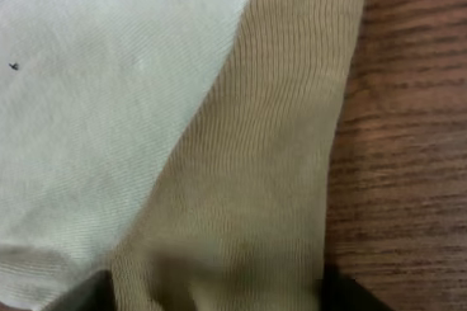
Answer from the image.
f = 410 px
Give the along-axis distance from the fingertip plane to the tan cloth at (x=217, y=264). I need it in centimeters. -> 0.6 cm
